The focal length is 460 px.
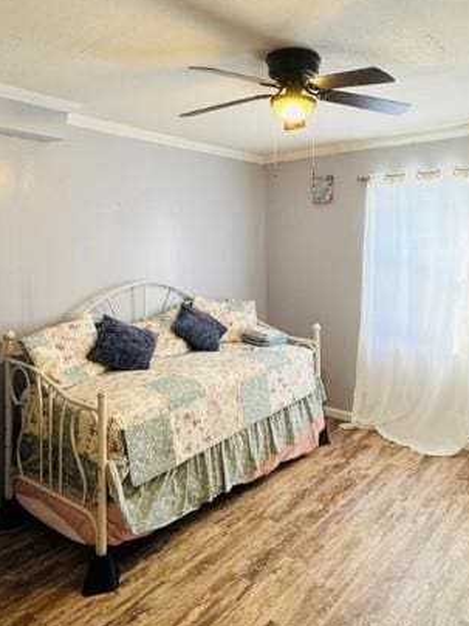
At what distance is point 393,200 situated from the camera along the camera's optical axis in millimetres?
3576

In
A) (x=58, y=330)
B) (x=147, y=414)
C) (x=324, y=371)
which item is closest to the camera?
(x=147, y=414)

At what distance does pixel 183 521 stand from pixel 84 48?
2.58 meters

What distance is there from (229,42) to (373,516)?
2.69 metres

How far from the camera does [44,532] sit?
9.78 feet

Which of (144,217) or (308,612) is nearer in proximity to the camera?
(308,612)

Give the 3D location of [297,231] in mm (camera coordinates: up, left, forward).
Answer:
(830, -639, 4409)

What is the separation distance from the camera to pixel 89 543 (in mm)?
2492

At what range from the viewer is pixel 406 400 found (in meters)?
3.77

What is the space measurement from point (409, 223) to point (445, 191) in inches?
15.0

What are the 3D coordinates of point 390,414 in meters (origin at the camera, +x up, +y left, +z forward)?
(-0.80, -1.32, 3.86)

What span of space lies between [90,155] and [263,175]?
189 cm

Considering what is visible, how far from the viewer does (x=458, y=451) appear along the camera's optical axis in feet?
11.5

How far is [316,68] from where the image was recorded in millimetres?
1922

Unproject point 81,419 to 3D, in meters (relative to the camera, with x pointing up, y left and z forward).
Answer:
(-0.49, 0.73, 2.52)

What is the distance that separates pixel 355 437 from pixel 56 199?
2.91 metres

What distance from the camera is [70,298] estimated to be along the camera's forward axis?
10.9 feet

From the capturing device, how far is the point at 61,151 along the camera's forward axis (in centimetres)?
311

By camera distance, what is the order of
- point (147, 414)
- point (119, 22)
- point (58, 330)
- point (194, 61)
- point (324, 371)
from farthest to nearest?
point (324, 371) > point (58, 330) > point (147, 414) > point (194, 61) > point (119, 22)

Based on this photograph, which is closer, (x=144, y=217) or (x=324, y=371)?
(x=144, y=217)

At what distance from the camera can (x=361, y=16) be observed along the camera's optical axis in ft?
5.24

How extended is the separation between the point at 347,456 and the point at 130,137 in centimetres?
293

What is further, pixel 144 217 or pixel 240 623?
pixel 144 217
